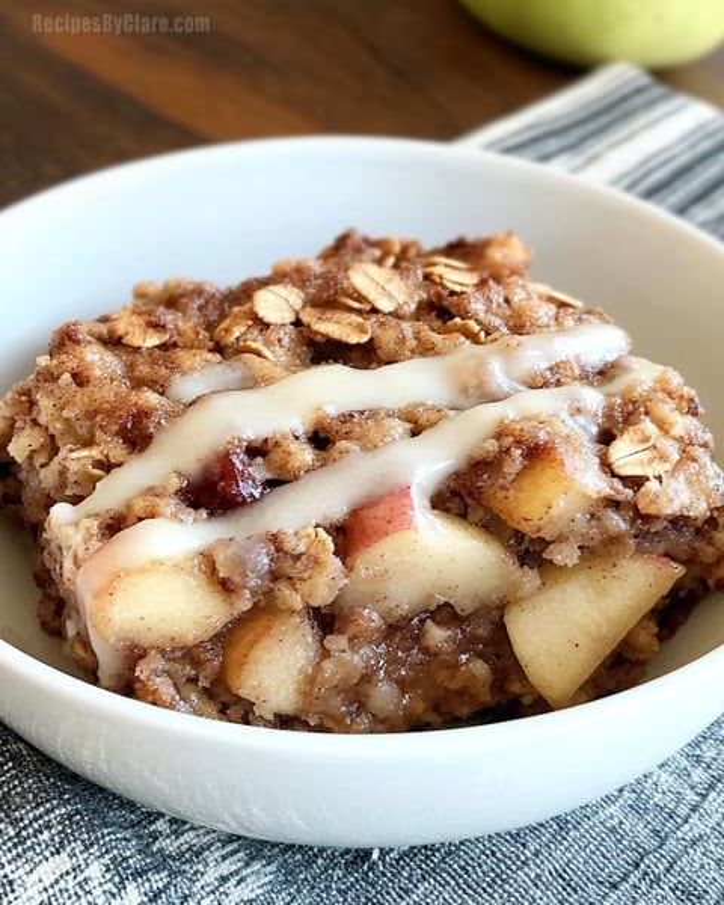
the white icing drizzle @ (340, 489) major axis length ... 88 mm
the apple chunk @ (582, 617) width estimate ... 16 mm
the apple chunk @ (582, 617) observed depth ... 268 mm
spatial distance the apple chunk @ (582, 617) to the white icing drizzle @ (340, 489) ... 40 mm
